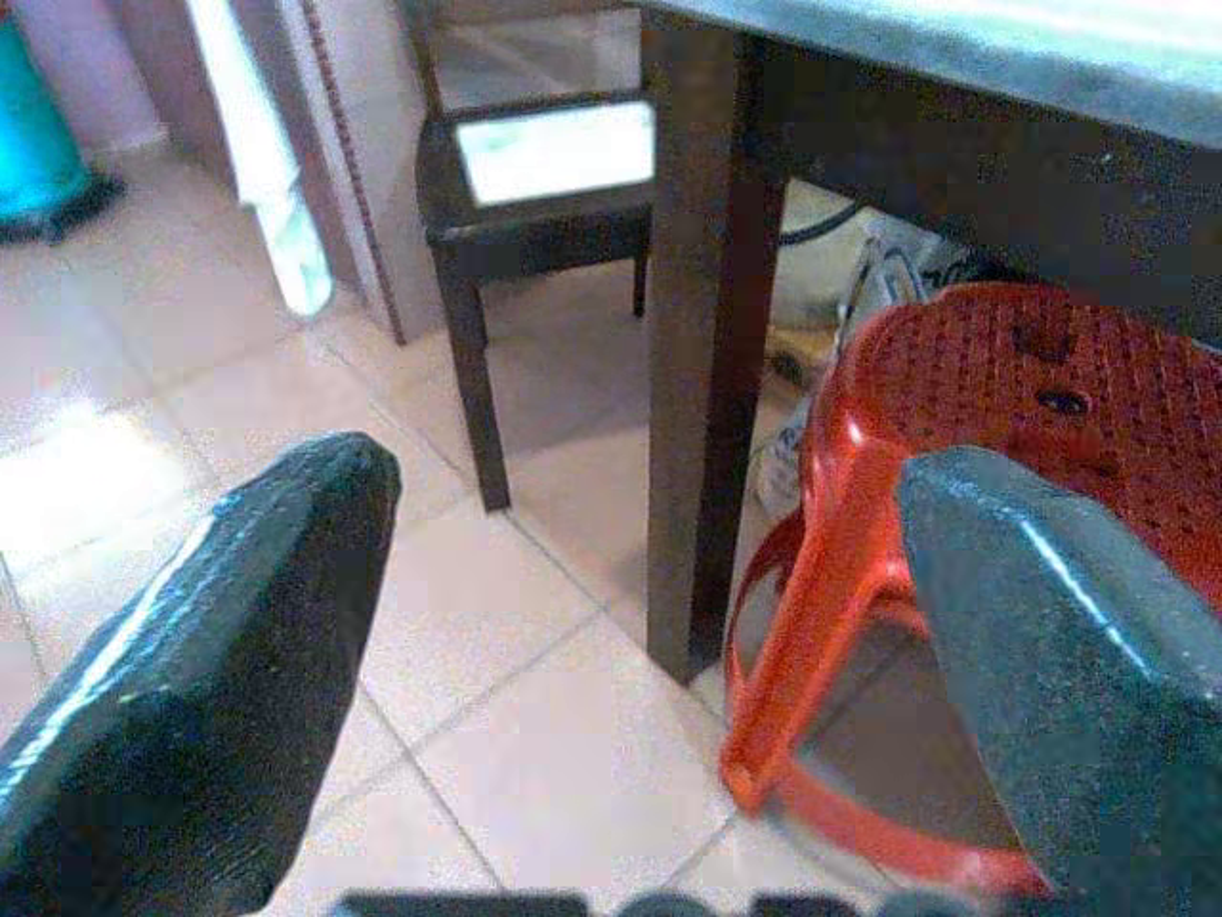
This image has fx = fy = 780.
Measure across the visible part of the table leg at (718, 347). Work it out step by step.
Real span ~ 7.9 cm
Edge pixels: (652, 347), (762, 347)
Span in pixels = 762 - 652 = 110 px
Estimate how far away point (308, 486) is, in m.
0.08
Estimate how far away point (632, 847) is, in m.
0.75
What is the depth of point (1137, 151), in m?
0.28
